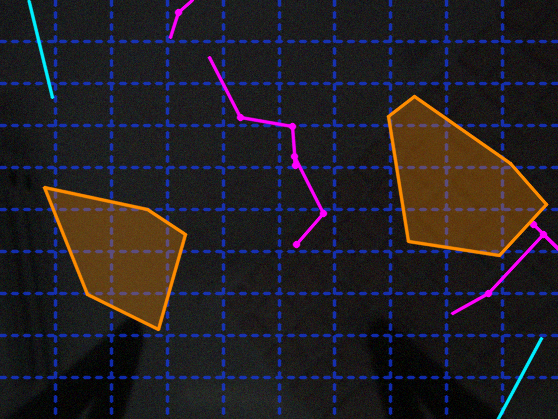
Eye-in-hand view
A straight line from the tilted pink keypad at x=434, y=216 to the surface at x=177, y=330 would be 5 inches long.
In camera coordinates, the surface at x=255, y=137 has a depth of 4 inches.
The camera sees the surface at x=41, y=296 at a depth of 5 inches.
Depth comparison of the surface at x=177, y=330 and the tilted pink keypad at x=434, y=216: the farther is the surface at x=177, y=330.
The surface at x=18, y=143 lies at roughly 5 inches from the camera.
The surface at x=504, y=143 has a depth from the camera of 4 inches.
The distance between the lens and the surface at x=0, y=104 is 5 inches.
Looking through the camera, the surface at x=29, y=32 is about 5 inches away.
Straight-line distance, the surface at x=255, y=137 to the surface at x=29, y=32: 6 inches.
